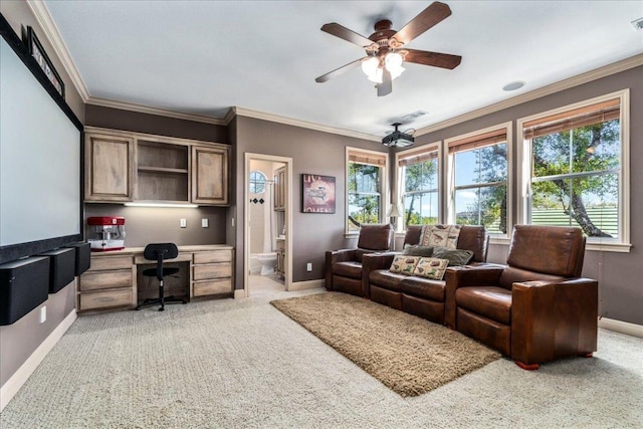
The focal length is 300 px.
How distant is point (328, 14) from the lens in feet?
7.69

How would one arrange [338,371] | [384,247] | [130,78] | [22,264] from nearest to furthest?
[22,264] < [338,371] < [130,78] < [384,247]

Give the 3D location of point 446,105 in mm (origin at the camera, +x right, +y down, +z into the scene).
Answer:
(1778, -1542, 4230)

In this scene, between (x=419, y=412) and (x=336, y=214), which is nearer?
(x=419, y=412)

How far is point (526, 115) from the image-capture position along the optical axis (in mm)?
3844

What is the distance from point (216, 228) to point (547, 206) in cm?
463

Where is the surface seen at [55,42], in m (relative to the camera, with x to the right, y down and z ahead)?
(-2.34, -1.51, 2.62)

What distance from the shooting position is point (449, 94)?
3.86 m

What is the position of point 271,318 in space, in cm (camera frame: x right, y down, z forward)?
(-58, 121, 346)

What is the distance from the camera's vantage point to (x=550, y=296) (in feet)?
7.68

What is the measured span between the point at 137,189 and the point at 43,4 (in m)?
2.20

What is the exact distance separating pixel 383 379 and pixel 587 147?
3.47m

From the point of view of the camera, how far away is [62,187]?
8.46 feet

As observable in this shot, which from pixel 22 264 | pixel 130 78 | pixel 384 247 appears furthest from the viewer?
pixel 384 247

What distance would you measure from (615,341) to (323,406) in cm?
294

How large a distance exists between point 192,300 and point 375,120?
12.8ft

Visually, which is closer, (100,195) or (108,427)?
(108,427)

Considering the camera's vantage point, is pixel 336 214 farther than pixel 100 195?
Yes

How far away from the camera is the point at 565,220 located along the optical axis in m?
3.56

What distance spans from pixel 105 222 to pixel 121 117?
1.52 metres

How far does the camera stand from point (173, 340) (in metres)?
2.83

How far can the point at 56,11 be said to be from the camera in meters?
2.30

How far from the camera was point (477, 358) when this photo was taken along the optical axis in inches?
95.2
